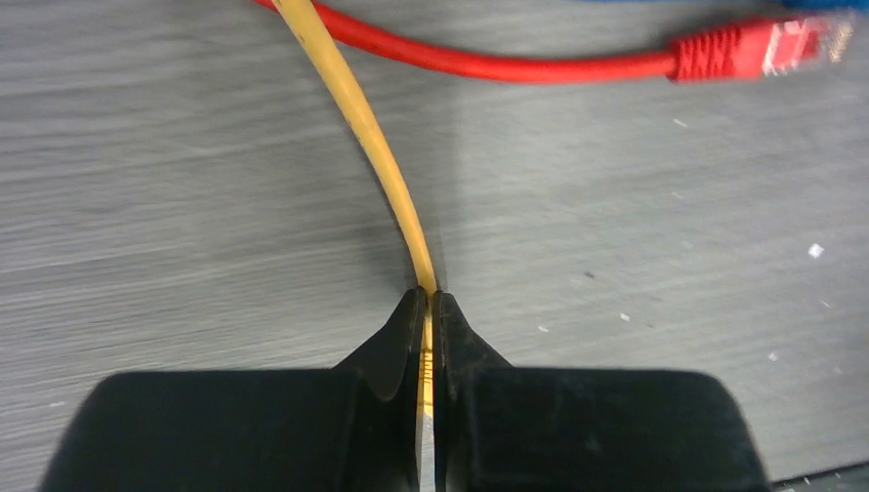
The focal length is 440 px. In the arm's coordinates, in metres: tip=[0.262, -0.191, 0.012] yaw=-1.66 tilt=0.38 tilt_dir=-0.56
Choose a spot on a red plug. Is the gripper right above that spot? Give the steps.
Red plug: pixel (755, 48)
Going straight down, the gripper lands at: (423, 294)
Offset right in the image ≈ 0.087 m
Offset up in the image ≈ 0.079 m
Image right, in the arm's axes = (cos(yaw), sin(yaw)) = (cos(-1.66), sin(-1.66)) = (-0.089, -0.996)
Image up, in the arm's axes = (-sin(yaw), cos(yaw)) = (0.996, -0.089)
Move = offset right * image right + offset up * image up = 0.087 * (-0.089, -0.996) + 0.079 * (0.996, -0.089) = (0.071, -0.094) m
Goal = tip + move = (0.262, -0.191) + (0.071, -0.094) = (0.333, -0.285) m
Distance to move = sqrt(0.071^2 + (-0.094)^2) = 0.118 m
Lined up (within 0.02 m)? 0.118 >= 0.02, so no
